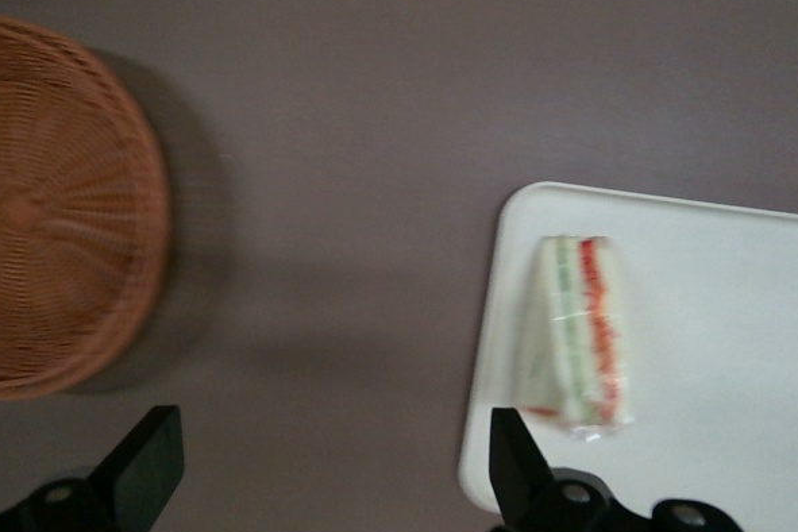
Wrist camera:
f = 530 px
How far apart are the fingertips and the basket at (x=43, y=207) in inches? Tell me briefly.
=> I estimate 15.3 inches.
Figure out the distance from the fingertips to the sandwich. [inches] Tell me briefly.
=> 8.6 inches, roughly.
